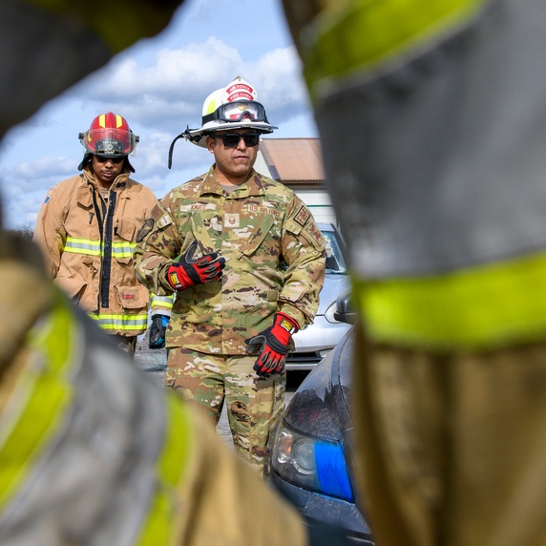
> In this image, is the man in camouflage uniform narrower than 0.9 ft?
no
